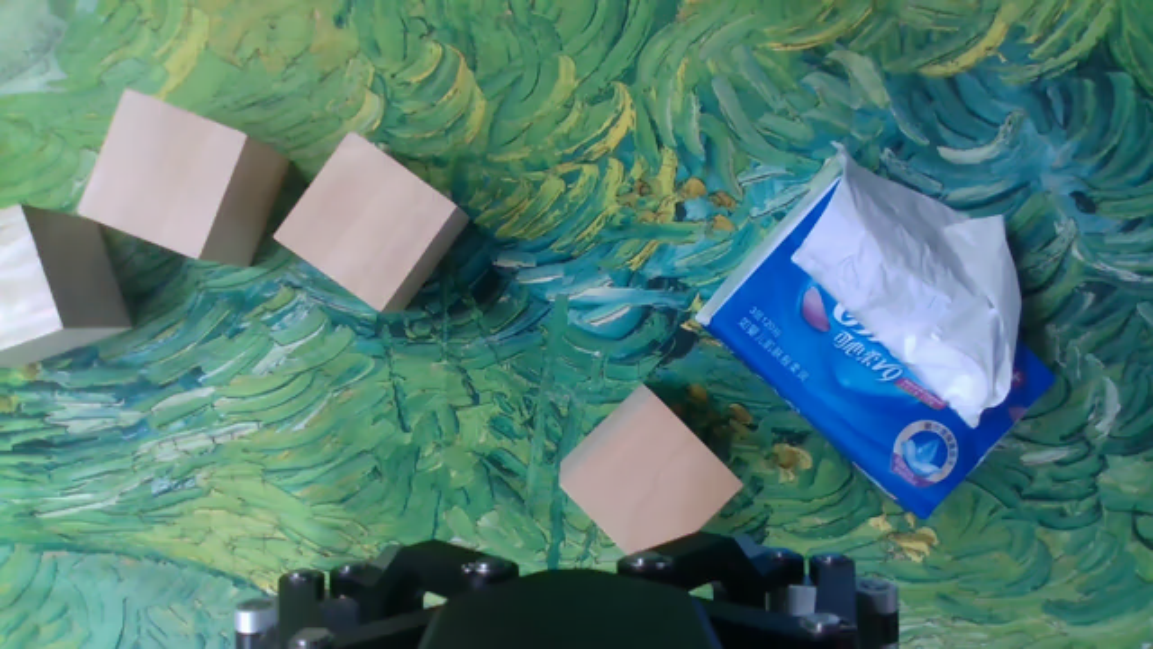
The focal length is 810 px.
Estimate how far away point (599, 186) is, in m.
0.426
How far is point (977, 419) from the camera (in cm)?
37.8
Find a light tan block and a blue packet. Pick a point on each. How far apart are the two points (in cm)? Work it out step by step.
Light tan block: at (645, 478), depth ≈ 36.9 cm
Blue packet: at (789, 332), depth ≈ 38.3 cm
Offset in the image plane ≈ 9.5 cm
Depth offset = 38.3 - 36.9 = 1.4 cm
Distance = √(offset in the image plane² + depth offset²) = √(9.5² + 1.4²) = 9.6 cm
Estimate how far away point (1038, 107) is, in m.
0.431
